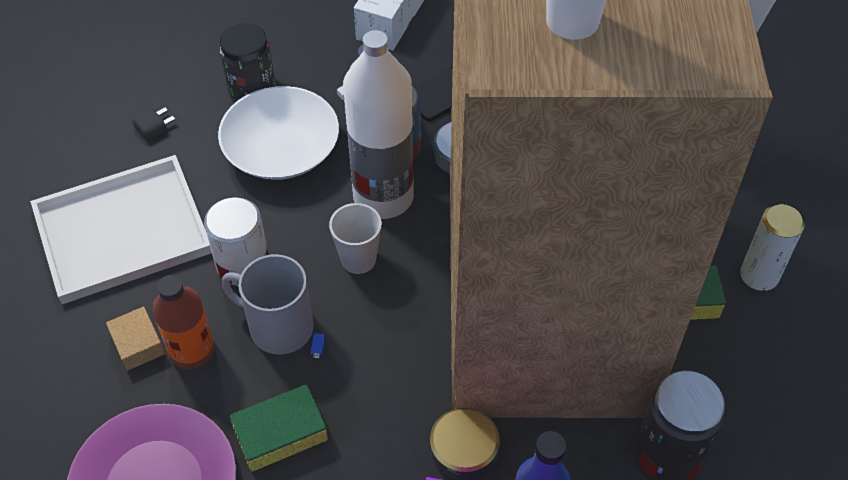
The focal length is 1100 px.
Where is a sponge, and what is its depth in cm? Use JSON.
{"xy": [279, 427], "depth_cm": 135.2}
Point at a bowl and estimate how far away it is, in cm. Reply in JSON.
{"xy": [278, 132], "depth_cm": 167.2}
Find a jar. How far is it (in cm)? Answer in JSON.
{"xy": [679, 426], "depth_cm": 122.3}
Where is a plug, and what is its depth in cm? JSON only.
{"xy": [317, 345], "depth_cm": 145.4}
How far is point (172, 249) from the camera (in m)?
1.548
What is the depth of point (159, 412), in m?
1.387
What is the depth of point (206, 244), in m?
1.533
